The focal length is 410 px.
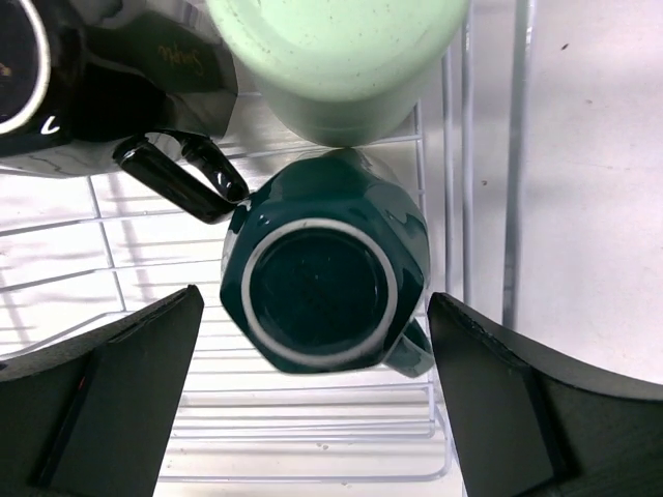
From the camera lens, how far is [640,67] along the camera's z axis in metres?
0.203

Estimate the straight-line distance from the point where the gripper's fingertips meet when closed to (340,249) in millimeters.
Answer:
38

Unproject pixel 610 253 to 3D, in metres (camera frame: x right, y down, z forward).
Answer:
(0.165, 0.001, 0.236)

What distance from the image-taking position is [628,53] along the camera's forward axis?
201mm

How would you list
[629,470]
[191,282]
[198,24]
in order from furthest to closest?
1. [191,282]
2. [198,24]
3. [629,470]

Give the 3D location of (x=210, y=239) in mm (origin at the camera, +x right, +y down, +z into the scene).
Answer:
(-77, -7, 261)

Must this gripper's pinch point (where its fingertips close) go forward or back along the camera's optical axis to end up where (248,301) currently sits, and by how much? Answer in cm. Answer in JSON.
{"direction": "back", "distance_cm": 2.7}

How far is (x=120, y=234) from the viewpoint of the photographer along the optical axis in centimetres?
26.7

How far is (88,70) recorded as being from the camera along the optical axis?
113mm

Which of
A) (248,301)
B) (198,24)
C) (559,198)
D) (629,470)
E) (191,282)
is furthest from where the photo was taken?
(191,282)

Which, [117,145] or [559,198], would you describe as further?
[559,198]

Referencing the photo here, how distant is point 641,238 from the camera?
0.757 ft

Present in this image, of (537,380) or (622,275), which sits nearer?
(537,380)

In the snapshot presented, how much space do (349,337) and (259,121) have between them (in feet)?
0.511

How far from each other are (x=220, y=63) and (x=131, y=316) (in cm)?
13.3

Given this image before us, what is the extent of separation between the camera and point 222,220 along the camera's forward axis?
0.180 metres

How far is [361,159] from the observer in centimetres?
15.2

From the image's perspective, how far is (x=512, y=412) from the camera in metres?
0.082

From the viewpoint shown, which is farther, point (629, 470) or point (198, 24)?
point (198, 24)

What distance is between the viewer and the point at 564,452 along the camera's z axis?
0.210 feet

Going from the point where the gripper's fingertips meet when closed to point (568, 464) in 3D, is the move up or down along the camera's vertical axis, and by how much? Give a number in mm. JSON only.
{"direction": "down", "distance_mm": 16}

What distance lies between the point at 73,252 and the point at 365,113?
25.2 centimetres

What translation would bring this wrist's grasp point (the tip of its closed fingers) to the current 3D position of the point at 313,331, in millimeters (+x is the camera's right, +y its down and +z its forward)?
(1, 7, -25)

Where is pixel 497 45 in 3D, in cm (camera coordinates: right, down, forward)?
(8.6, -10.6, 20.7)

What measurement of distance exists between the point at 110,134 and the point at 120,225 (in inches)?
5.93

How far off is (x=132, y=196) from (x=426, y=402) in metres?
0.242

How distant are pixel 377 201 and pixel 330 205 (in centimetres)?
1.5
